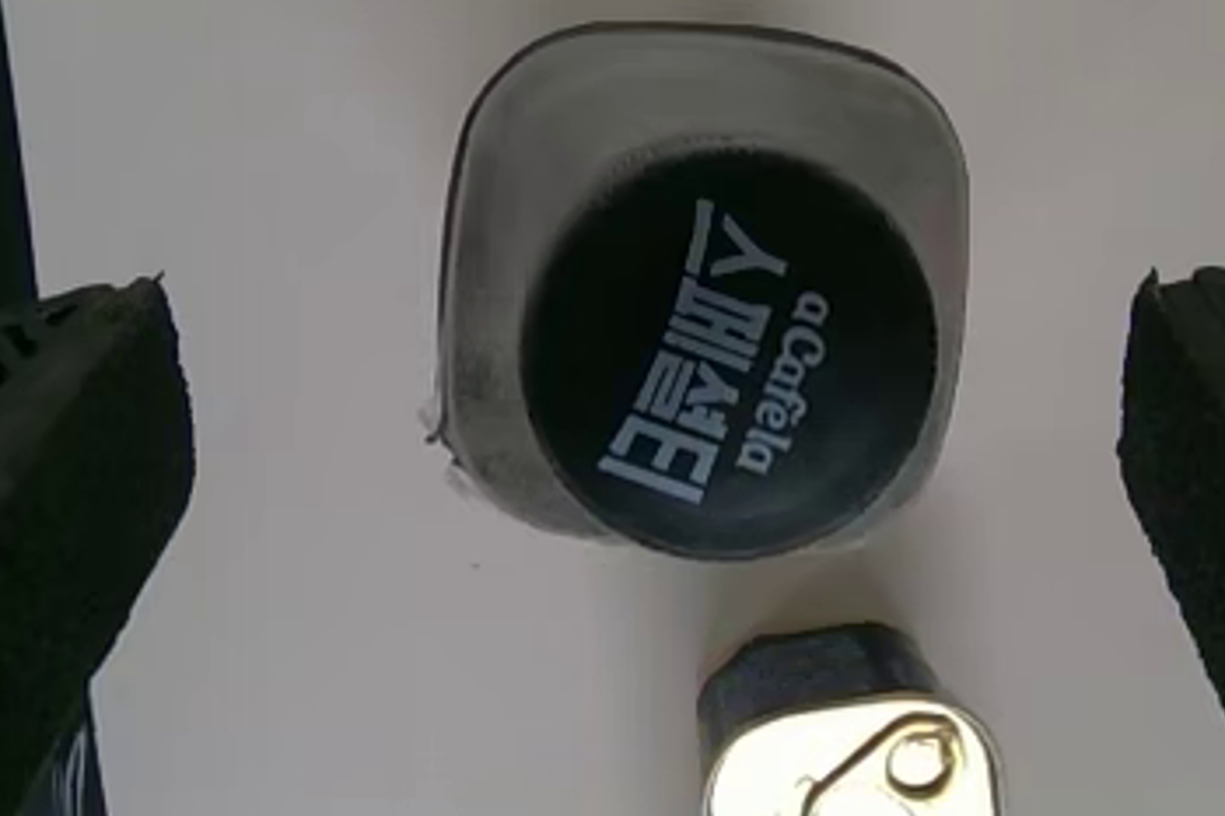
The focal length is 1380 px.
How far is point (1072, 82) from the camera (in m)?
0.29
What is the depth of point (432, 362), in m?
0.29
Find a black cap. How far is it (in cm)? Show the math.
Position in the image: (733, 334)
Edge pixels: (523, 355), (936, 355)
Apparent size = 936 − 523 = 413 px
True size ≈ 3.8 cm
Depth = focal length × true size / apparent size = 1380 × 3.8 / 413 = 12.7 cm
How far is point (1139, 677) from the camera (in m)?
0.30
